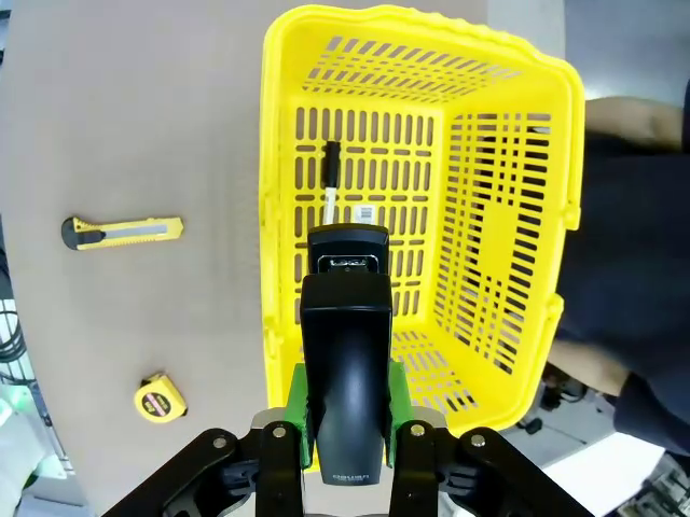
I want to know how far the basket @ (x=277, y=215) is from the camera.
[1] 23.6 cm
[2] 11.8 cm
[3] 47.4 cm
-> [1]
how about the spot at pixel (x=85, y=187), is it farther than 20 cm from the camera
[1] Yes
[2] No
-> [1]
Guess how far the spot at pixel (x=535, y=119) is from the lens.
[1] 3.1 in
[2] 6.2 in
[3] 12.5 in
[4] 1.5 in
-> [3]
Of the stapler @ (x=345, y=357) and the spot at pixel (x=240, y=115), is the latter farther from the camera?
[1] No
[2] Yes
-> [2]
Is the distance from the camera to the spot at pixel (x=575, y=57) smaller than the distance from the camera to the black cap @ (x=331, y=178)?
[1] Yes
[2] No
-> [2]
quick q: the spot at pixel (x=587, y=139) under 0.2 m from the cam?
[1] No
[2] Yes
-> [1]
